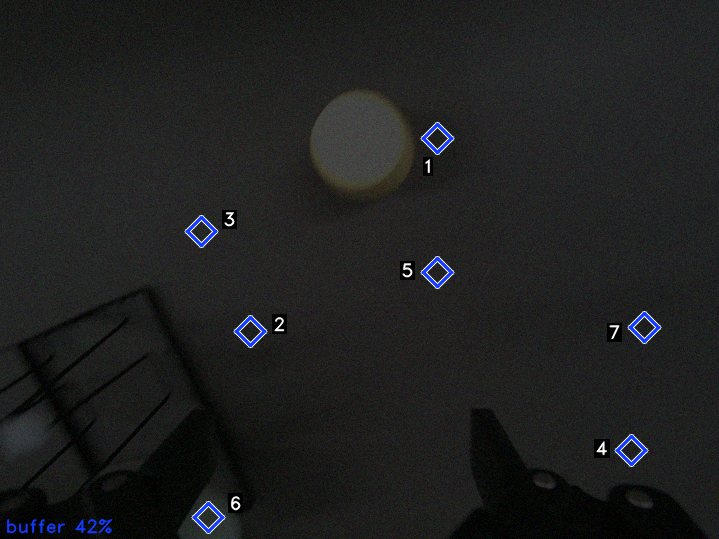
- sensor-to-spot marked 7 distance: 36 centimetres.
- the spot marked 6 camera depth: 31 centimetres.
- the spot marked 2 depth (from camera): 38 centimetres.
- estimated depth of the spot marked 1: 34 centimetres.
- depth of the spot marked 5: 36 centimetres.
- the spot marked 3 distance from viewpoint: 36 centimetres.
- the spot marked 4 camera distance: 38 centimetres.
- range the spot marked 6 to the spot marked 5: 25 centimetres.
